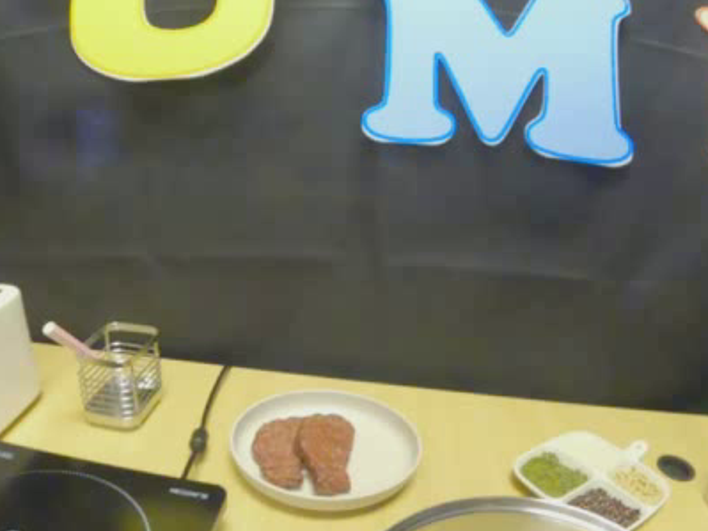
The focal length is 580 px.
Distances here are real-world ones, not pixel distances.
| spatial distance point (503, 13) to point (637, 135) | 26.5 cm |
| point (558, 373) distance from viewpoint | 82.3 cm |
| point (385, 396) → point (359, 11) length | 60.1 cm |
| point (385, 396) range from camera | 77.2 cm |
| distance between point (228, 148) and point (558, 373) | 60.8 cm |
| point (228, 148) range from camera | 75.2 cm |
